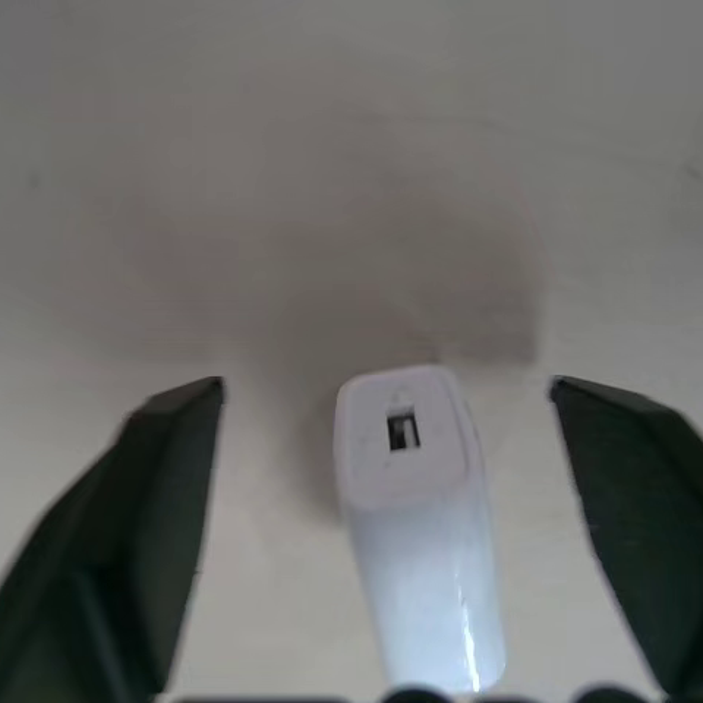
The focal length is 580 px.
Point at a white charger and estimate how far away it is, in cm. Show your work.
Location: (413, 527)
Edges: (350, 541), (489, 524)
Size in the image = √((489 - 350)² + (541 - 524)²) = 140 px
True size ≈ 2.1 cm
Distance from the camera = focal length × true size / size in the image = 580 × 2.1 / 140 = 8.7 cm
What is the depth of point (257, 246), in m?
0.10
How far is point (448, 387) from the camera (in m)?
0.10
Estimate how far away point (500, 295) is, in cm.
10.2
